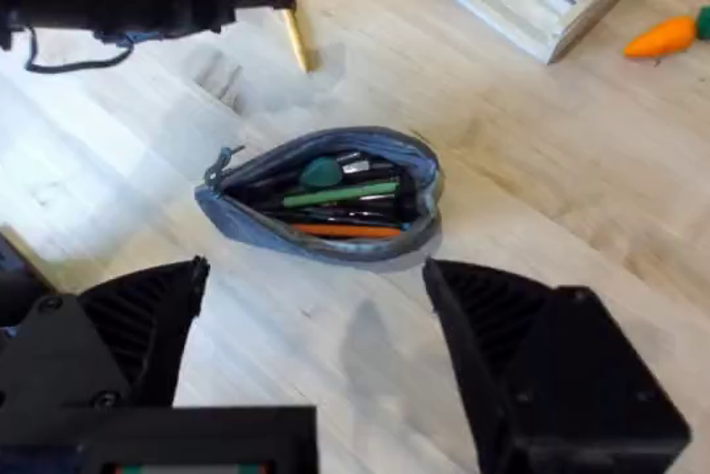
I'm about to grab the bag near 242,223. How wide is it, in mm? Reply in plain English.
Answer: Edge to edge, the bag near 242,223 spans 109 millimetres.
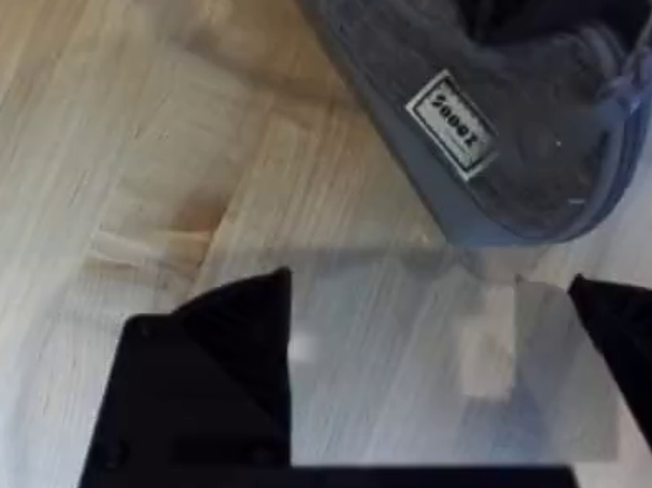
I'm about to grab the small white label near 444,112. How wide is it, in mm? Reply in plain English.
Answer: Edge to edge, the small white label near 444,112 spans 18 millimetres.
